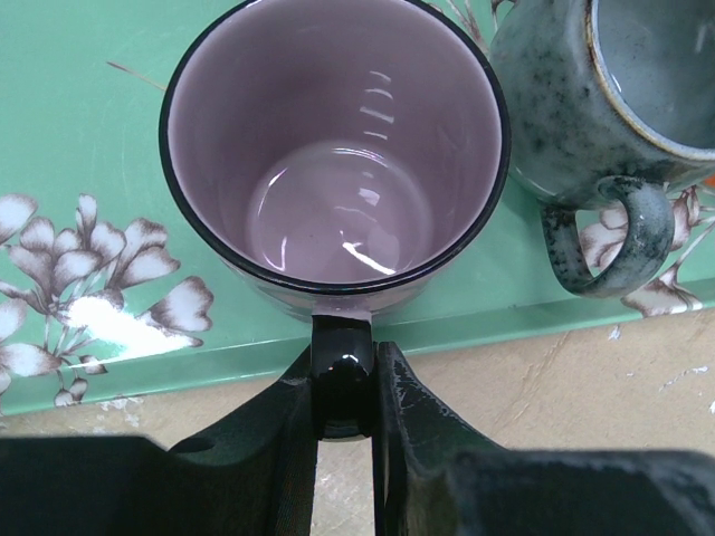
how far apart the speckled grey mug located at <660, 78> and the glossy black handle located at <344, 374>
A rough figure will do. Approximately 19 centimeters.
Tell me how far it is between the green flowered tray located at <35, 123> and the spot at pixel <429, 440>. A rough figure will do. Approximately 21 centimeters.
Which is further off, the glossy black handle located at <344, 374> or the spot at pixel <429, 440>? The glossy black handle located at <344, 374>.
